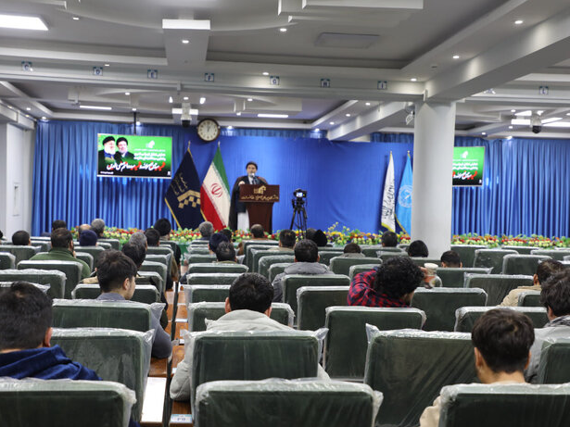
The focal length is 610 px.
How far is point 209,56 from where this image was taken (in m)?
8.72

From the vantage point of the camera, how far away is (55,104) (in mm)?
13866

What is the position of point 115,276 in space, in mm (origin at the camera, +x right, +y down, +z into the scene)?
(-847, 315, 3045)

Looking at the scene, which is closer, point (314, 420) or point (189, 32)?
point (314, 420)

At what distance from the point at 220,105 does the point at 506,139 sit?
8.20m

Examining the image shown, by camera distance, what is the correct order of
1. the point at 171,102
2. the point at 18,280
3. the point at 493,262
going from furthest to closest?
the point at 171,102 > the point at 493,262 > the point at 18,280

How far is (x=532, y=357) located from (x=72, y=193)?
47.1 ft

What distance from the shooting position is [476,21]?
657 centimetres

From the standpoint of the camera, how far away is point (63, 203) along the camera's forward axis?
1526 cm

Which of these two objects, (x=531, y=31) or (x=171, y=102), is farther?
(x=171, y=102)

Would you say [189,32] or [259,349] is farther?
[189,32]

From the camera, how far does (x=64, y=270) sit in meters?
4.73

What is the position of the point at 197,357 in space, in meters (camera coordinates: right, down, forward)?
(-0.31, 0.51, 2.14)

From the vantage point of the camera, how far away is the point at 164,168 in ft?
48.4

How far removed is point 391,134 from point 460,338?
14.8 metres

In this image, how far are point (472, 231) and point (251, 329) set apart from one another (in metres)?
15.4

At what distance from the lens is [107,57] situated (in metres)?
8.34

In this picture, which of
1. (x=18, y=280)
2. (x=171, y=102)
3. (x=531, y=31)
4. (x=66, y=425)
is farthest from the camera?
(x=171, y=102)

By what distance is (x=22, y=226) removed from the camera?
14.7m

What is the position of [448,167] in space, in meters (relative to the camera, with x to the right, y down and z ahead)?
(2.54, -0.72, 9.58)

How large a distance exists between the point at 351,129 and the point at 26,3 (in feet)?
28.9

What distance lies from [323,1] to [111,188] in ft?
35.7

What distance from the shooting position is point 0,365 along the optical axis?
1.61 meters
